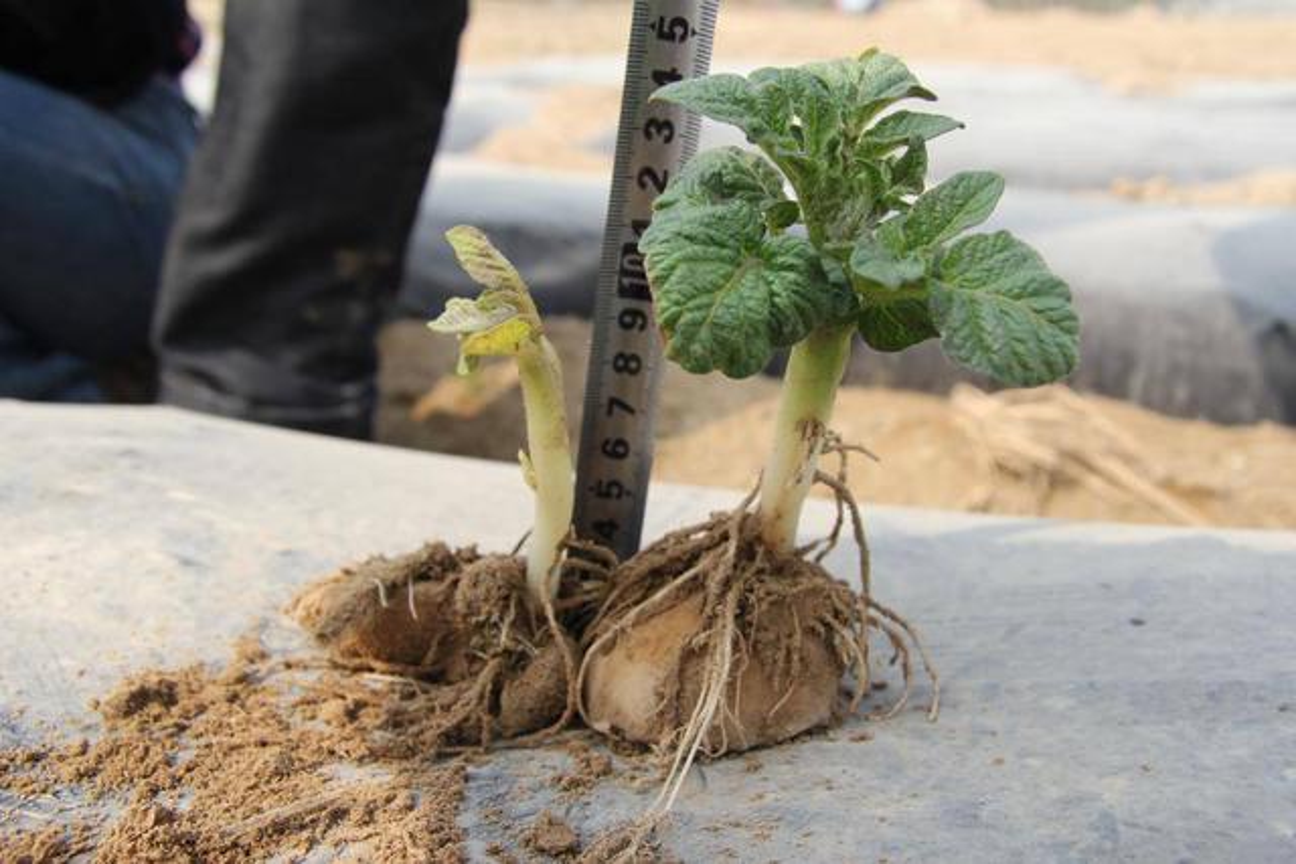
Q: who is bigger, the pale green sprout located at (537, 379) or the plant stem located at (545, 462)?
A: the pale green sprout
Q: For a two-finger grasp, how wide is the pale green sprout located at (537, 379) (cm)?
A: 2.2 centimetres
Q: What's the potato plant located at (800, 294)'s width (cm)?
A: 8.2 centimetres
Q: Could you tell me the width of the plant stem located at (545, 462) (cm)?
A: 0.9 centimetres
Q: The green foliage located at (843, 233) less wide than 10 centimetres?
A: yes
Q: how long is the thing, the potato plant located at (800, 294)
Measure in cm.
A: 16.5 centimetres
